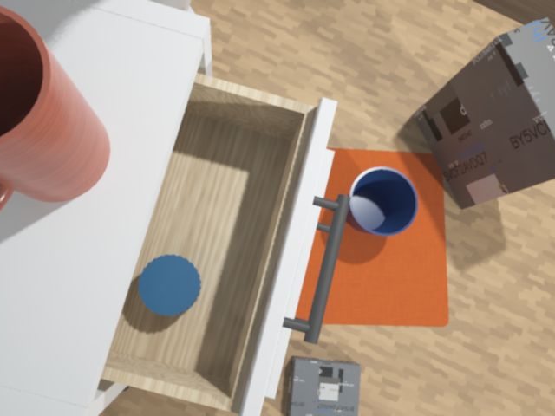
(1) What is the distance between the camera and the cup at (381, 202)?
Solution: 66.3 centimeters
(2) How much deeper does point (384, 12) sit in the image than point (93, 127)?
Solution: 46.0 centimeters
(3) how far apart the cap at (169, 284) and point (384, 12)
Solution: 56.6 centimeters
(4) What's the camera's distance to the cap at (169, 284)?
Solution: 36.8 centimeters
